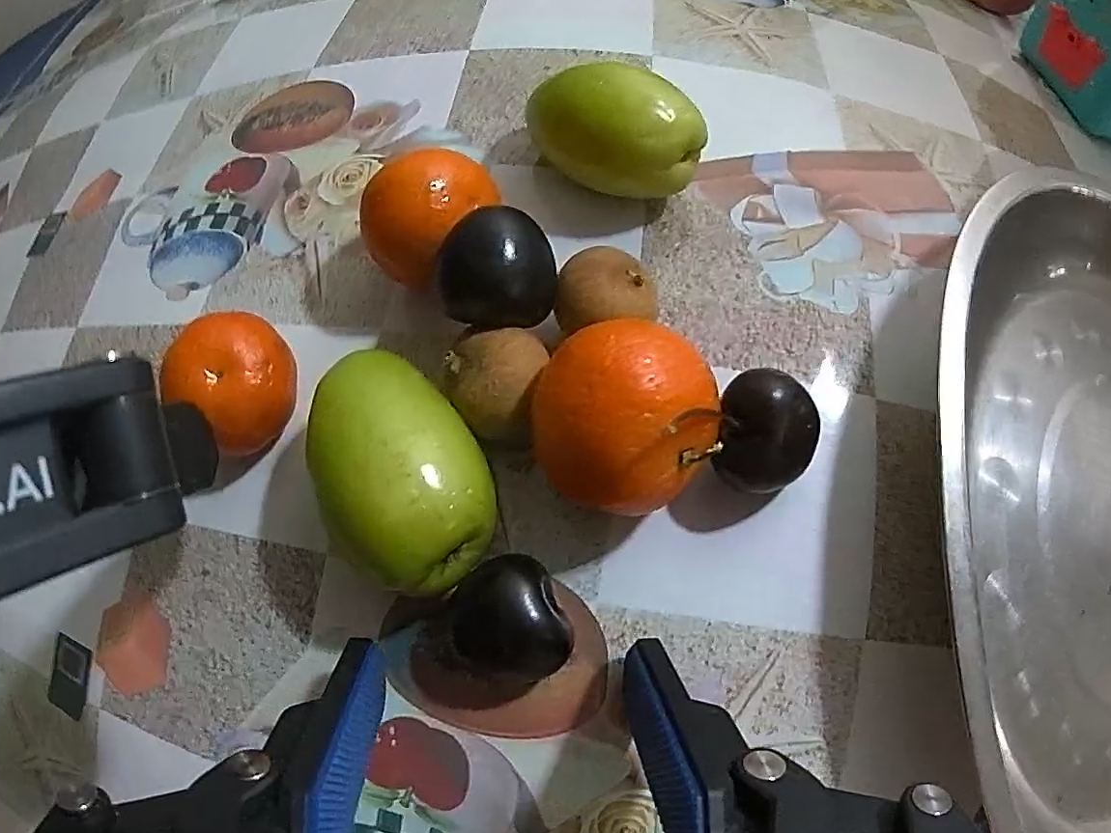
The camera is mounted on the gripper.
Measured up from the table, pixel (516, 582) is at 1.8 cm.
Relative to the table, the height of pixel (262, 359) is 2.3 cm.
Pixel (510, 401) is 2.1 cm above the table.
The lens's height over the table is 13.7 cm.
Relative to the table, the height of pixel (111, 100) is 0.0 cm.
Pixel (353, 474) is 3.2 cm above the table.
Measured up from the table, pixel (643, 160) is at 2.5 cm.
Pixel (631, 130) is 3.1 cm above the table.
